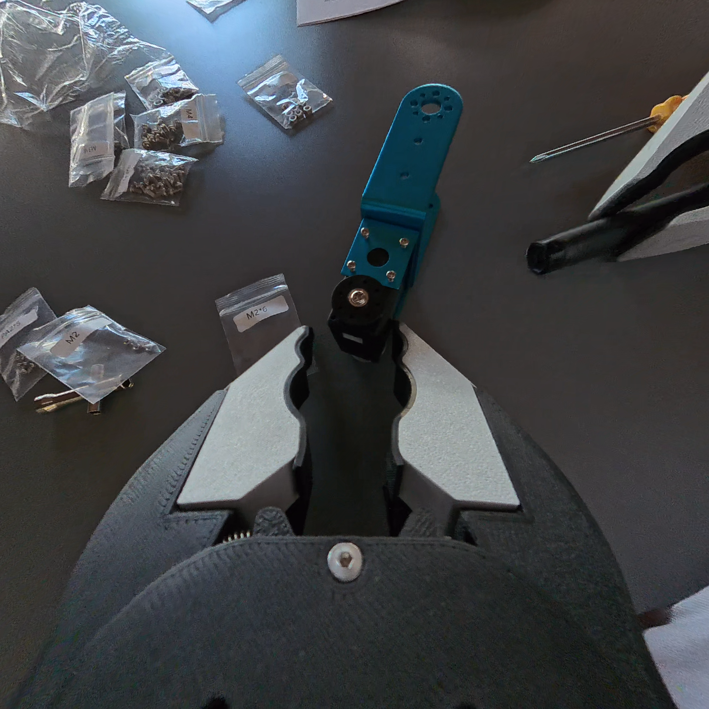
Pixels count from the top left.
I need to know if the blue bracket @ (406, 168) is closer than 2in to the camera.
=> No.
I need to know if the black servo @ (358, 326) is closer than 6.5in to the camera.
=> Yes.
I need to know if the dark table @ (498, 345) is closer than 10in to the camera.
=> Yes.
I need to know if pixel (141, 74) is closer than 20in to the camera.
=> Yes.
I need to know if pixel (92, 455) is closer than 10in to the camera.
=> Yes.
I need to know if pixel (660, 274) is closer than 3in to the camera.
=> No.
